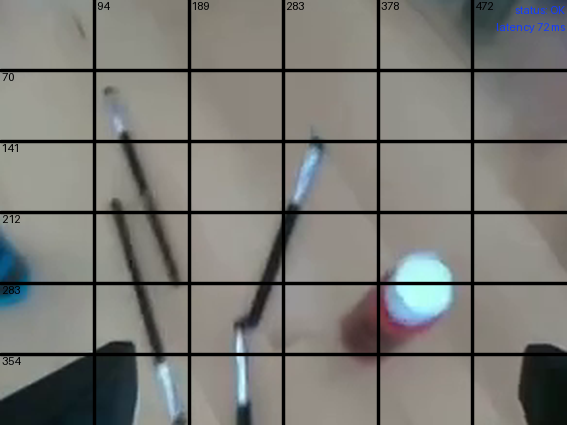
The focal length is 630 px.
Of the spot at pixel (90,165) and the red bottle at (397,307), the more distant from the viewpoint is the spot at pixel (90,165).
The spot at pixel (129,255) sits 37 centimeters from the camera.
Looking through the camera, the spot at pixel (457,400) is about 36 centimeters away.
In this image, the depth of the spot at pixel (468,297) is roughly 38 centimeters.
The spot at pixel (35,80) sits 41 centimeters from the camera.
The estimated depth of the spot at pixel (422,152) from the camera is 42 centimeters.
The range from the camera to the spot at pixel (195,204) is 39 centimeters.
